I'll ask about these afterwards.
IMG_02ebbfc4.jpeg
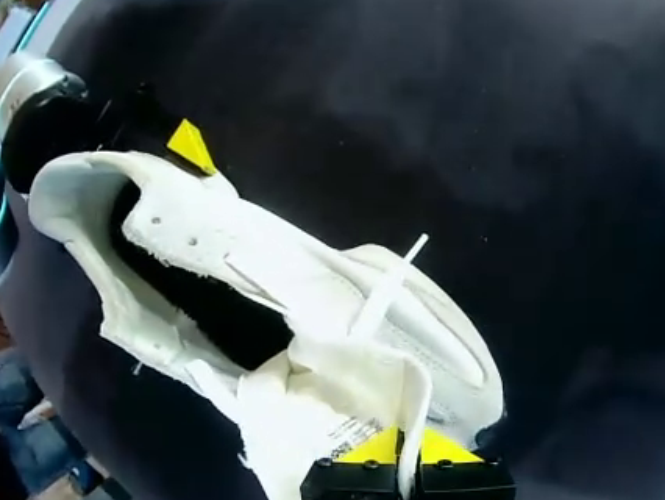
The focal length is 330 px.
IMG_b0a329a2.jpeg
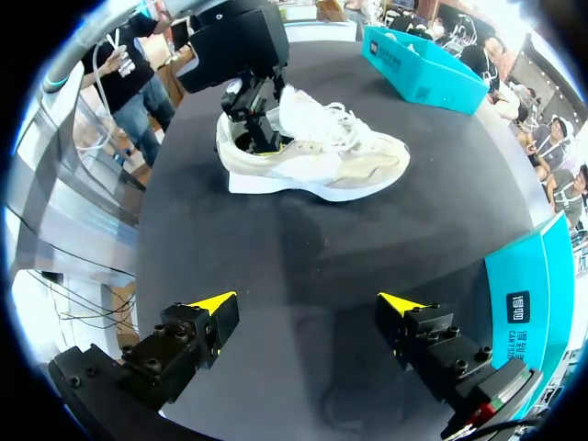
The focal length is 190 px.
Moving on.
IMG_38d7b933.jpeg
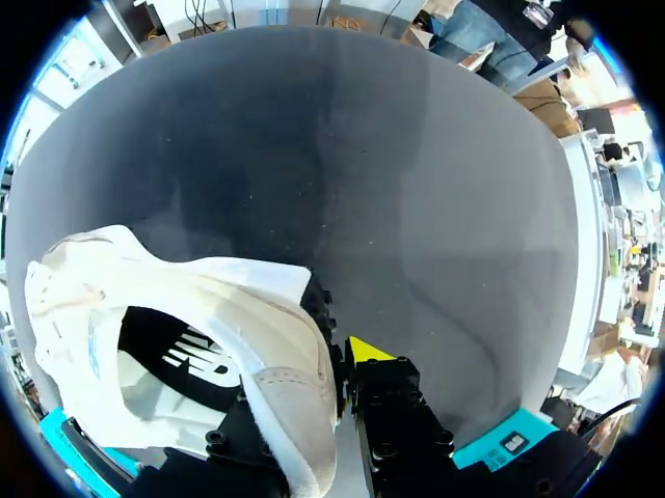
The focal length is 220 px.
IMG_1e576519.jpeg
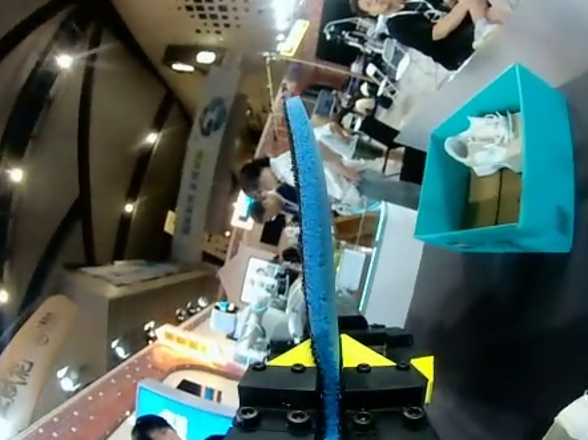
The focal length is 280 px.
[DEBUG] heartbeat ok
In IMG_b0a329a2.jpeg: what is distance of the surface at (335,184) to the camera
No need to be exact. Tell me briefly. Roughly 25 centimetres.
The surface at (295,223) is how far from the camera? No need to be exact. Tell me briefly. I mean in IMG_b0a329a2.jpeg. Around 27 centimetres.
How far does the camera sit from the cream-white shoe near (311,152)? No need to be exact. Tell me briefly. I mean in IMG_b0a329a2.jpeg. Its depth is about 21 centimetres.
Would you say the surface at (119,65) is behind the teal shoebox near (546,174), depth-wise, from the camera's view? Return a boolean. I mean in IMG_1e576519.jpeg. true
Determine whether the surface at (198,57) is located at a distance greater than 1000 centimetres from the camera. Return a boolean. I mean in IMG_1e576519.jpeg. false
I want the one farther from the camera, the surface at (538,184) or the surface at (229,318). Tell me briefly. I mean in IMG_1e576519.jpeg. It's the surface at (229,318).
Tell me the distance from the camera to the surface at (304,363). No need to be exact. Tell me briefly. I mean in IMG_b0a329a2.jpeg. It's roughly 21 centimetres from the lens.
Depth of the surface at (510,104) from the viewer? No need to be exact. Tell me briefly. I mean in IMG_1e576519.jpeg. Depth: 39 centimetres.
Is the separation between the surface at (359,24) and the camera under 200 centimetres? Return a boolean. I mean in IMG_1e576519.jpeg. false
